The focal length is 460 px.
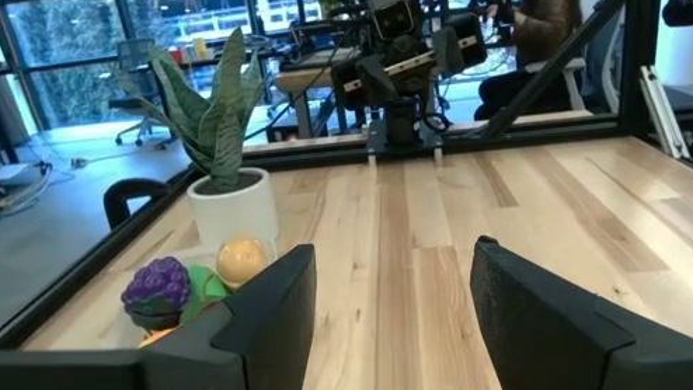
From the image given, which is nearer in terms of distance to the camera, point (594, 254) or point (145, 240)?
point (594, 254)

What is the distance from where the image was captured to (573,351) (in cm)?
6.6

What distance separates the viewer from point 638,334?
0.062 m

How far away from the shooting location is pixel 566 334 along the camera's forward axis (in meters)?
0.067

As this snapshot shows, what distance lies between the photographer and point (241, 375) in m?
0.057

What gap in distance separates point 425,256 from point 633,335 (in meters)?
0.411

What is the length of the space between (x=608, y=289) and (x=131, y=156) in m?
4.401

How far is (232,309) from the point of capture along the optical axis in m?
0.072

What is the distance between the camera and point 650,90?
664 millimetres

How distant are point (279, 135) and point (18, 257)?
161.4 centimetres

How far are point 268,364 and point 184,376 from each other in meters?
0.027

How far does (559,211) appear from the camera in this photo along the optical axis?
519mm

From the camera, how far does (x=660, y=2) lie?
2.091 ft

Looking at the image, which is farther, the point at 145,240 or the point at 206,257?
the point at 145,240

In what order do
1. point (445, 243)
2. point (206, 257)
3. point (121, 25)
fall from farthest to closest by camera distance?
point (121, 25) → point (445, 243) → point (206, 257)

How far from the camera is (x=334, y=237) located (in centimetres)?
53.1

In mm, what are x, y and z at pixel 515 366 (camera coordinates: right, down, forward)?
(31, 32, 84)

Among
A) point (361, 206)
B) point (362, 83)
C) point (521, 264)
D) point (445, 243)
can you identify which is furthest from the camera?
point (361, 206)

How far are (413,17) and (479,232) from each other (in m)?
0.272

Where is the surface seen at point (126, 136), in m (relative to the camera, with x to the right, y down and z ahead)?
(-2.136, -0.568, 4.398)

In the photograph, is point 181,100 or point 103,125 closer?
point 181,100

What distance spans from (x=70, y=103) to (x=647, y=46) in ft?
15.977

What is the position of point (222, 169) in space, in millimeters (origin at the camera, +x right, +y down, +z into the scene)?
(-139, -29, 508)
